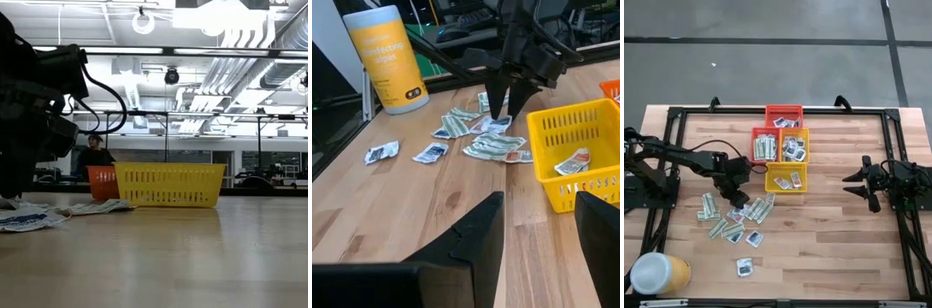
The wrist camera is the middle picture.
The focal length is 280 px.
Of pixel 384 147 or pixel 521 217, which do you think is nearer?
pixel 521 217

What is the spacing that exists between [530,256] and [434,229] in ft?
0.374

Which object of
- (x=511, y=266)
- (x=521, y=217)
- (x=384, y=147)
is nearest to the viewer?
(x=511, y=266)

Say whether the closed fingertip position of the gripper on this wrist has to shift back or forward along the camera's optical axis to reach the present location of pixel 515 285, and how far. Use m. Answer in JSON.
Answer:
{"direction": "forward", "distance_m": 0.123}

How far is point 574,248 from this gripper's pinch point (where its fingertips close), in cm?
16.3

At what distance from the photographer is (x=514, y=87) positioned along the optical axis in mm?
478

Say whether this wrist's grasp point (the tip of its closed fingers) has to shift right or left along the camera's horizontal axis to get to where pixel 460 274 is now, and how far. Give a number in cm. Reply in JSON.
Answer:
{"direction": "left", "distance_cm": 3.1}

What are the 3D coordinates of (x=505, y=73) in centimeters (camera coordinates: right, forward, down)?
(6.0, 42.0, -12.1)

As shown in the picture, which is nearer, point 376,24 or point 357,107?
point 376,24

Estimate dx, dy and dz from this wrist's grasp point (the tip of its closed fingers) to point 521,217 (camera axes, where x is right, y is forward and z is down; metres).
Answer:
(0.030, 0.186, 0.049)

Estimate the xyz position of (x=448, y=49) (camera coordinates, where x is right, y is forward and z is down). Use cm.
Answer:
(-5.8, 101.9, -36.9)

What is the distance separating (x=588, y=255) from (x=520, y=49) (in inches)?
14.46

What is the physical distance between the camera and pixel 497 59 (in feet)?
1.324

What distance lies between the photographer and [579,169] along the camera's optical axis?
0.319 meters

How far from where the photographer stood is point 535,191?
319mm

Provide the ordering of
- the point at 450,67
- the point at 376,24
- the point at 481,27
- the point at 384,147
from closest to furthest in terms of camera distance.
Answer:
the point at 384,147 → the point at 376,24 → the point at 450,67 → the point at 481,27

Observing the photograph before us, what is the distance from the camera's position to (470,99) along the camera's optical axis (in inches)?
24.99

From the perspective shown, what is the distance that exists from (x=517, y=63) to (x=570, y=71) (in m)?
0.288

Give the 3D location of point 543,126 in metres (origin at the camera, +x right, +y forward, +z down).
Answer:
(0.105, 0.369, -0.037)

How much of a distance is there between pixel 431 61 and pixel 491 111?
1.342ft

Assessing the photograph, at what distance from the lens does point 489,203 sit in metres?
0.092

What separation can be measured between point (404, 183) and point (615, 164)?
0.285 m

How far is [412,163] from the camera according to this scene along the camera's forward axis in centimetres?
46.0

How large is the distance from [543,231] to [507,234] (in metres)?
0.036

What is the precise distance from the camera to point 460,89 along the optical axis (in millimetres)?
721

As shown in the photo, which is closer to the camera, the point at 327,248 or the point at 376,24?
the point at 327,248

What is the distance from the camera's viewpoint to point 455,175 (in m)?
0.395
